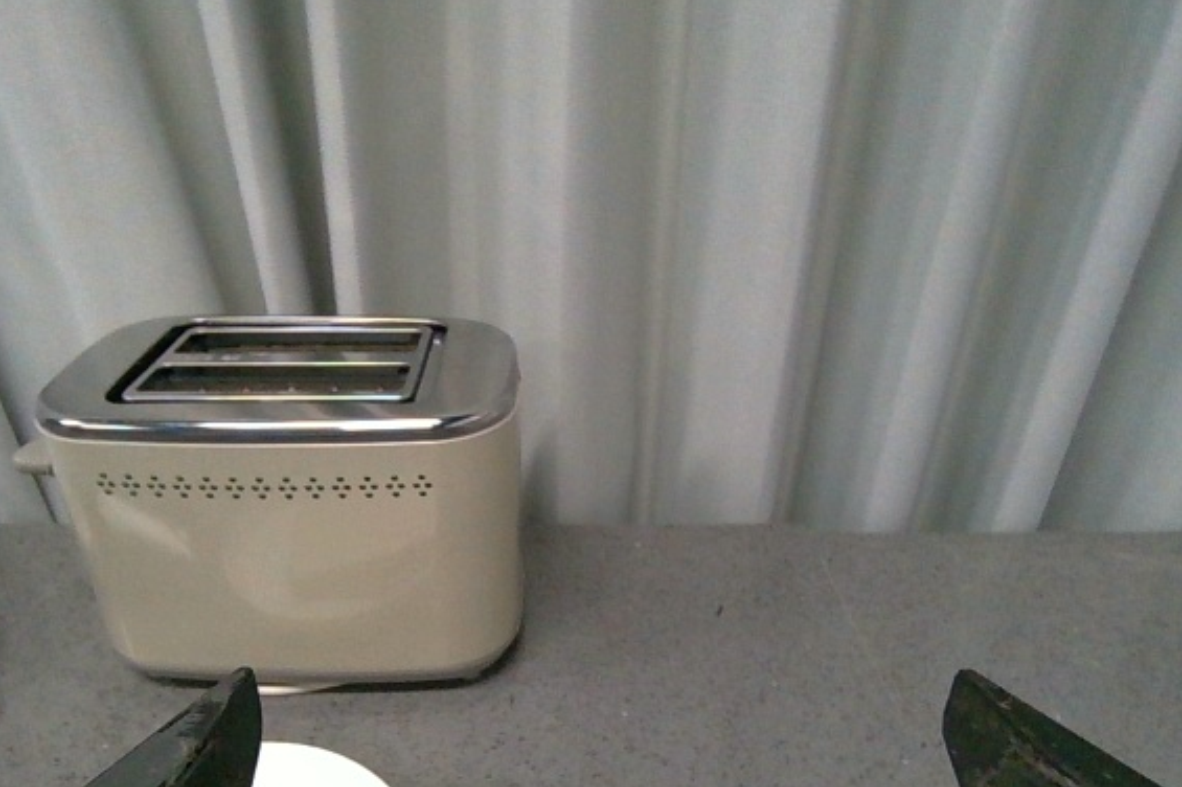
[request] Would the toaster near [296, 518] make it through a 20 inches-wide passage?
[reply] yes
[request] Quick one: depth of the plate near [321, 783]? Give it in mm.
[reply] about 427 millimetres
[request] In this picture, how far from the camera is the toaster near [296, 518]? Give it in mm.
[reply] about 426 millimetres
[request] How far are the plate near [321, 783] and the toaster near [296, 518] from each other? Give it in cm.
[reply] about 13.7 centimetres
